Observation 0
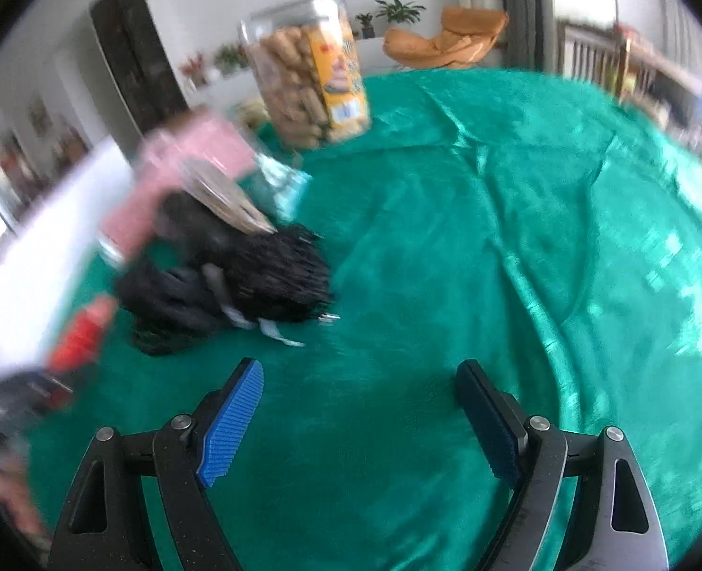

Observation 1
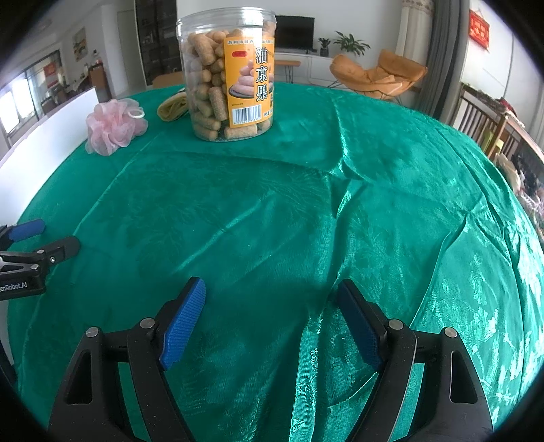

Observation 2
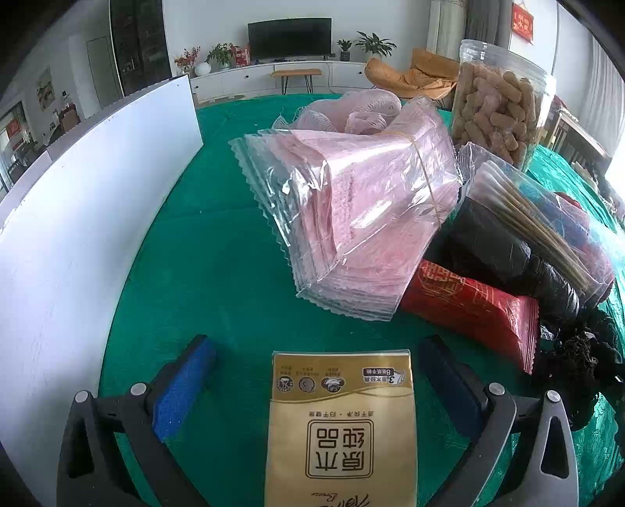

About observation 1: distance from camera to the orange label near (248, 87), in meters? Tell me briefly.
It's about 0.178 m away.
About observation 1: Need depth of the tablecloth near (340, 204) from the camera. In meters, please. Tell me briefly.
0.161 m from the camera.
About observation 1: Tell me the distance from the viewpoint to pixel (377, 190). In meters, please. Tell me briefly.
The depth is 0.173 m.
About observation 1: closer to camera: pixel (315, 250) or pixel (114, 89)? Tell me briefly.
Pixel (315, 250) sits closer.
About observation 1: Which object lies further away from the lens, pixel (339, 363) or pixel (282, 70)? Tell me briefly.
Pixel (282, 70) lies farther out.
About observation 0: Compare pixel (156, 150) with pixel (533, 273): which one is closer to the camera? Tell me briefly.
The nearer one is pixel (533, 273).
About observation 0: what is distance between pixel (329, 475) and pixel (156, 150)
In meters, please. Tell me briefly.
Around 0.313 m, point to point.
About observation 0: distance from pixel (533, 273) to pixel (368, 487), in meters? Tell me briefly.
It comes to 0.129 m.
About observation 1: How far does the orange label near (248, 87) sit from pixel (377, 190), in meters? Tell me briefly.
Around 0.161 m.
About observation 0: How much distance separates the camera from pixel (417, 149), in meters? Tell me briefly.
It's about 0.231 m away.
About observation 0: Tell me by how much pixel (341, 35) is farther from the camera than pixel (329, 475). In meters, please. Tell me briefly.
0.094 m farther.
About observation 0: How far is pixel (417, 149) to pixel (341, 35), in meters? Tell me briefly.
approx 0.133 m
